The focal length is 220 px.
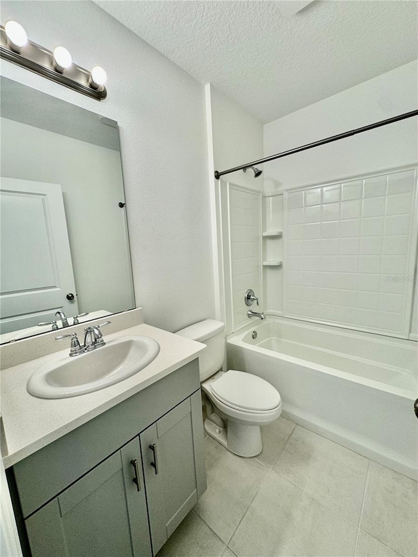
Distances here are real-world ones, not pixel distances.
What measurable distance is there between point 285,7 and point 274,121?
1.10m

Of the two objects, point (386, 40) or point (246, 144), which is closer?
point (386, 40)

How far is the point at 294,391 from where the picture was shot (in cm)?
159

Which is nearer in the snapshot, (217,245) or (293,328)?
(217,245)

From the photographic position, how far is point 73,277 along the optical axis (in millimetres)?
1070

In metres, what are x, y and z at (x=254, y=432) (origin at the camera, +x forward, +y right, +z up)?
(1.39, 0.28, -0.97)

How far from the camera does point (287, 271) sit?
2.27 meters

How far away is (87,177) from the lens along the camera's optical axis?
1.11 meters

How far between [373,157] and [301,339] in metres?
1.64

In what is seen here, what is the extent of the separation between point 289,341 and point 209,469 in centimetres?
131

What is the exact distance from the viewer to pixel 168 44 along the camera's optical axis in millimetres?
1307

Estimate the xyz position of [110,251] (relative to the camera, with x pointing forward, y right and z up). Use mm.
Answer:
(1199, -531, 145)

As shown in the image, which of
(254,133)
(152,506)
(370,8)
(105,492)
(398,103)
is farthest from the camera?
(254,133)

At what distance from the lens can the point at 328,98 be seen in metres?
1.84

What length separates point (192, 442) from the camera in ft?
3.22

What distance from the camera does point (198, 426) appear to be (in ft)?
3.32

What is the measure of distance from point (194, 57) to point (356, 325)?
7.67 feet

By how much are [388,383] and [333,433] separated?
2.08ft

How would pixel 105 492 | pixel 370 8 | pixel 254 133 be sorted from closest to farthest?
pixel 105 492 < pixel 370 8 < pixel 254 133

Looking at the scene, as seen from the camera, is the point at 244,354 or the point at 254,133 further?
the point at 254,133

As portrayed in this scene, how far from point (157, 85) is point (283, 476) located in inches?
95.7

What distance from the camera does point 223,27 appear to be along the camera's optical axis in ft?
3.97

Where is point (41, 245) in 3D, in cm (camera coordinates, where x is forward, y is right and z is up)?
(96, -72, 14)
